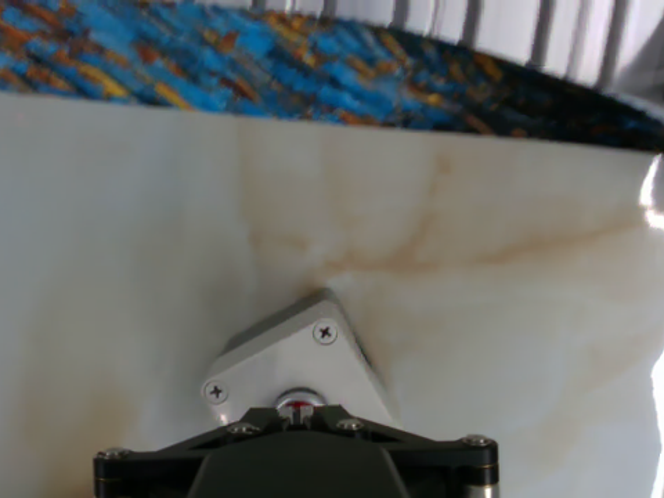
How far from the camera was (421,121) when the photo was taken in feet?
1.21

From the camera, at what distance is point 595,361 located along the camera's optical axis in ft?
1.27

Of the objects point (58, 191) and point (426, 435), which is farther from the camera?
point (426, 435)

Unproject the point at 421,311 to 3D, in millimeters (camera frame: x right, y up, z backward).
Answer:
(54, -38, -382)

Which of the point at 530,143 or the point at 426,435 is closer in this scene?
the point at 530,143

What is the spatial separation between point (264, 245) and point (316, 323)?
0.300ft

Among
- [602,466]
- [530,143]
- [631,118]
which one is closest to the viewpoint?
[631,118]

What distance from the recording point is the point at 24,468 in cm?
38.8

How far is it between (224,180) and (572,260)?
0.693 ft

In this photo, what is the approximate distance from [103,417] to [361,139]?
23.5 cm

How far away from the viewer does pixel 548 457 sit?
394 millimetres

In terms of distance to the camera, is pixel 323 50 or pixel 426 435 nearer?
pixel 323 50

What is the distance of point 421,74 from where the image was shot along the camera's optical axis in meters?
0.36

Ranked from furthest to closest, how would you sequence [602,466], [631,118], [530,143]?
[602,466], [530,143], [631,118]

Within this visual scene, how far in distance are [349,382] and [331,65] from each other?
0.593ft

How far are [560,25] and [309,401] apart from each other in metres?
0.25

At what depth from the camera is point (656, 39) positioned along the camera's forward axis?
14.39 inches

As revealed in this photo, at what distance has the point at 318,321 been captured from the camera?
0.982 ft

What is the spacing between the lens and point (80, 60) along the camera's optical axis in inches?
14.18

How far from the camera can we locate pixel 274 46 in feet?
1.18

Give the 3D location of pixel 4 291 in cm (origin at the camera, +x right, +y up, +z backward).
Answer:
(-20.1, -2.6, -37.5)

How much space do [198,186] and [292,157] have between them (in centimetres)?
5.9

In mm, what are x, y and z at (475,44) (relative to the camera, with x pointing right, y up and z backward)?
(81, 116, -363)
